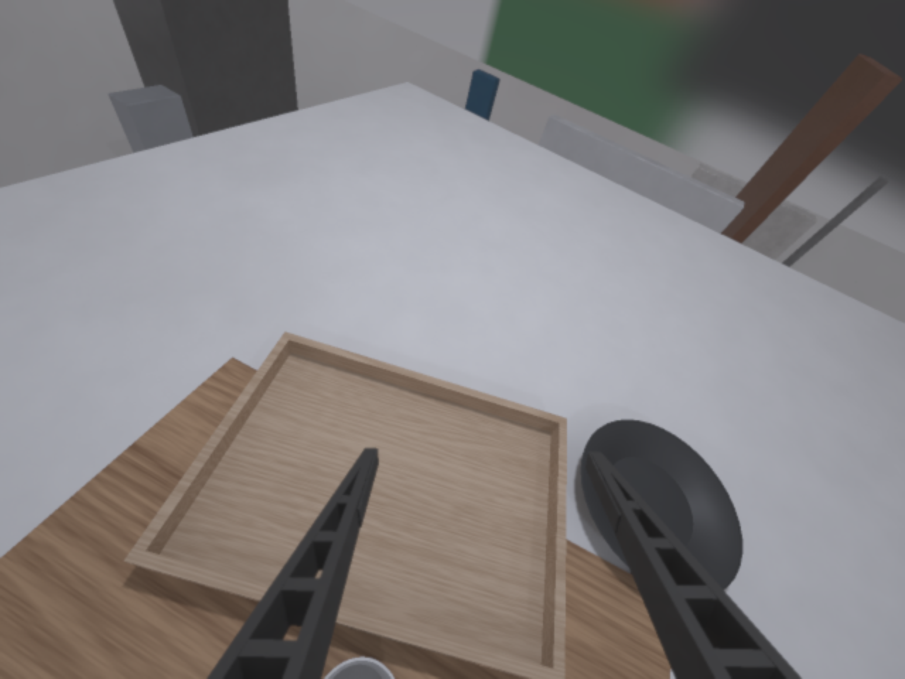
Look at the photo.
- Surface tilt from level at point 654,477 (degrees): 0°
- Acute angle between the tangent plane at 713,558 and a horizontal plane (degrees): 27°
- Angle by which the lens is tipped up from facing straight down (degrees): 41°
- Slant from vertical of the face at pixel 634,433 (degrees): 64°
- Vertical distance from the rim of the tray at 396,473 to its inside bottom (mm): 19 mm
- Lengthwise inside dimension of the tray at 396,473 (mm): 251 mm
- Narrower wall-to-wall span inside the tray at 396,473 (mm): 169 mm
